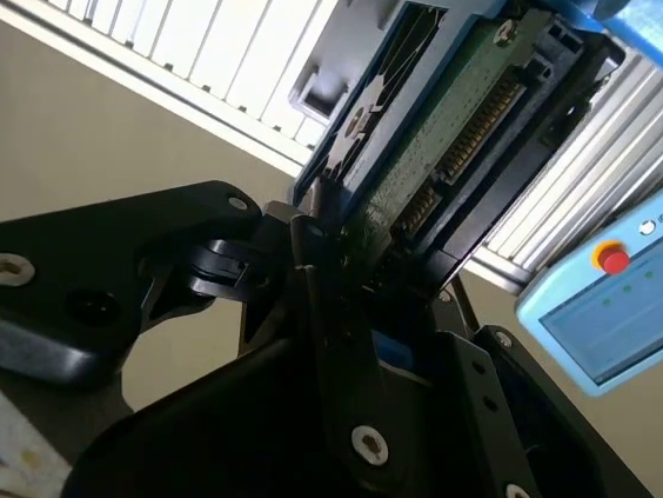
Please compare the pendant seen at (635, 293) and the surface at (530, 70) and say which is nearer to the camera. the surface at (530, 70)
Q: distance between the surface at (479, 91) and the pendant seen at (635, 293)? 554 millimeters
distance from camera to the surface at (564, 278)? 526 millimeters
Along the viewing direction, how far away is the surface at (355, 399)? 74 millimeters
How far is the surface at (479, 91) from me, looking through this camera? 106 millimeters
